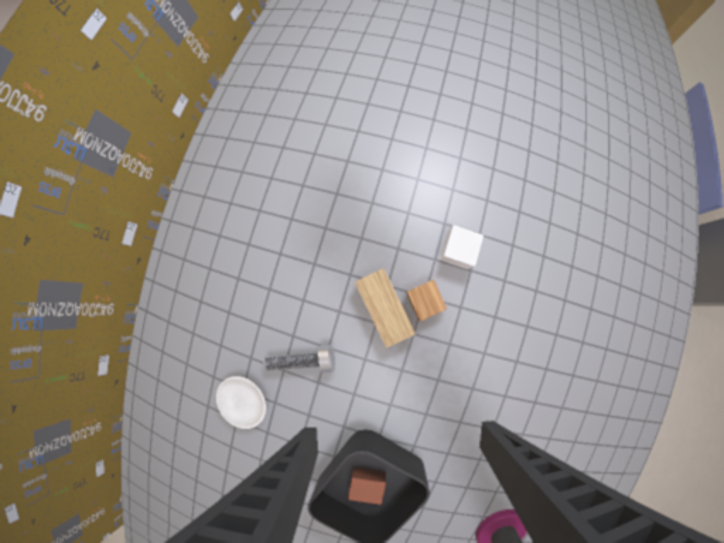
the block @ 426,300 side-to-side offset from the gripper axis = Right by 5.8 cm.
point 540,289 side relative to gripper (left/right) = Right.
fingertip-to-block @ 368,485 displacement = Left by 1.4 cm; down by 22.6 cm; forward by 28.2 cm.
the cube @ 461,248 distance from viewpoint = 40.1 cm.
